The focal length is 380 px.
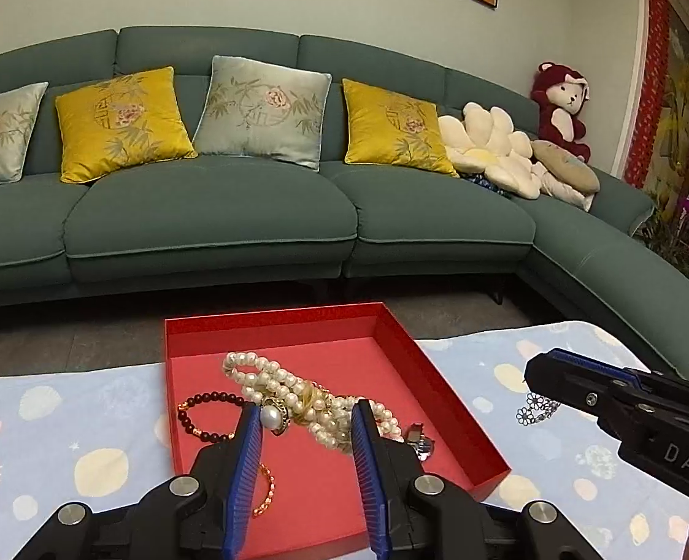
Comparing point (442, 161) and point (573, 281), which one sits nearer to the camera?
point (573, 281)

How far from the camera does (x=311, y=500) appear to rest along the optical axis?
0.827 feet

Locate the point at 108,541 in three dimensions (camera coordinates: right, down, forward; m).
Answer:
(-0.049, 0.054, 0.054)

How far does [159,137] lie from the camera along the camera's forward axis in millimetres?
982

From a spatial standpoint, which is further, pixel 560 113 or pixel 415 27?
pixel 560 113

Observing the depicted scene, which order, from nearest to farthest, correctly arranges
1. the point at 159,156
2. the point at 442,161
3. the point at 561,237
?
1. the point at 159,156
2. the point at 561,237
3. the point at 442,161

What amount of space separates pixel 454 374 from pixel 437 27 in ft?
5.841

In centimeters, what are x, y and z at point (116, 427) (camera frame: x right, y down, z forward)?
(-19.5, 12.4, 26.6)

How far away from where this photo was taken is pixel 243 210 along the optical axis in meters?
0.833

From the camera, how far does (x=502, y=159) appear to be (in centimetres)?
150.5

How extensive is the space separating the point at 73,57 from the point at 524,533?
1611mm

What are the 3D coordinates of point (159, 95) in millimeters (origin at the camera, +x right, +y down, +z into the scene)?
(-574, -614, 1019)

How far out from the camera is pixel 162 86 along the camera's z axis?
3.416 feet

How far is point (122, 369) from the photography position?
0.325 m

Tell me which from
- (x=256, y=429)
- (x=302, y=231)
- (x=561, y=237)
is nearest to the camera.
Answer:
(x=256, y=429)

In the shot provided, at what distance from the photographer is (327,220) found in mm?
911

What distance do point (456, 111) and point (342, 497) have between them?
171.7 cm

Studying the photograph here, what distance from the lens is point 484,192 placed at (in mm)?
1247

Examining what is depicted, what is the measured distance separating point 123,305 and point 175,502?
1.140 m

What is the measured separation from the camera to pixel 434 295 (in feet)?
4.525

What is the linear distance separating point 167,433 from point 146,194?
2.291 feet

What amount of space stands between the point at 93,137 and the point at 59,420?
3.146ft
